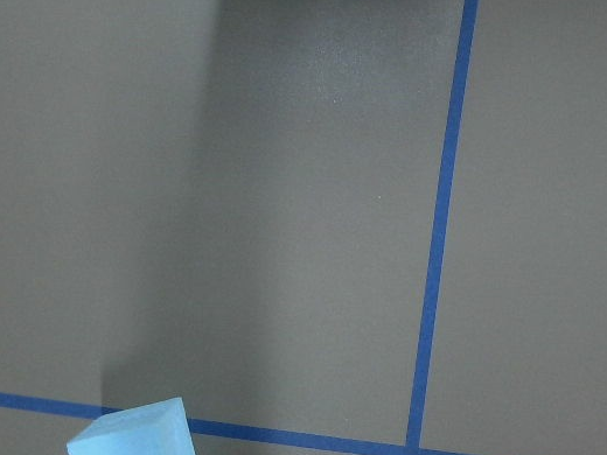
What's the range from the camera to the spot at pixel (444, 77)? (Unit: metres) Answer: 0.392
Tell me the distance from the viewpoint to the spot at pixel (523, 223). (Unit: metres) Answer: 0.388
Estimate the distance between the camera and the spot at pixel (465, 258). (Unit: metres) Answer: 0.387
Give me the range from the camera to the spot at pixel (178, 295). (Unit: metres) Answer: 0.389
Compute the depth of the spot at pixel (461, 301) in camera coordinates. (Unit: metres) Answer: 0.387
